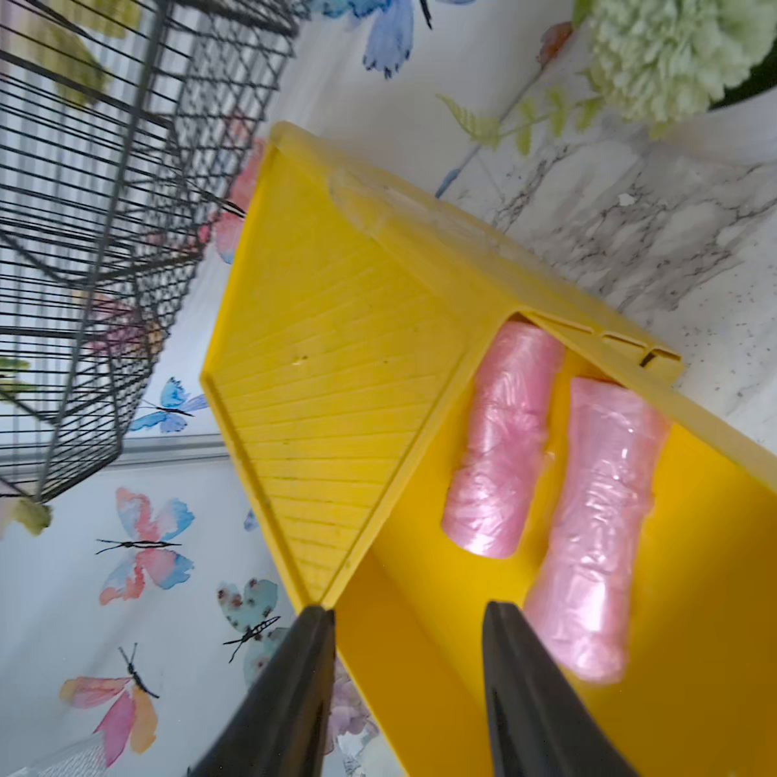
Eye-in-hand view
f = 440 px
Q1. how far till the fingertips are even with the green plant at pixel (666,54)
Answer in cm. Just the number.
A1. 12.2

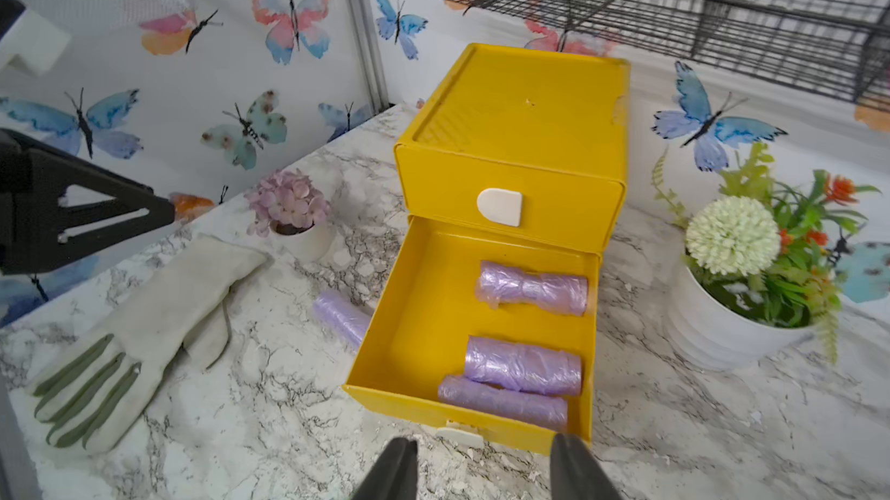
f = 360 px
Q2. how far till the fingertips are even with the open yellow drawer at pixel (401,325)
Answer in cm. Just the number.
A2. 22.6

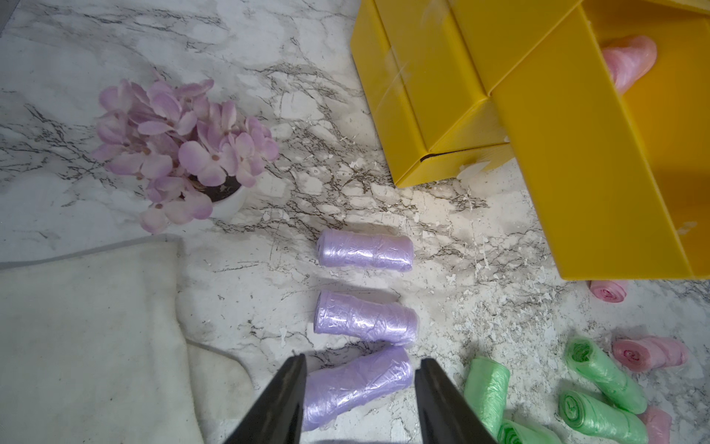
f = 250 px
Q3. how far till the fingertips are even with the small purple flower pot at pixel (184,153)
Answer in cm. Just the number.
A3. 8.8

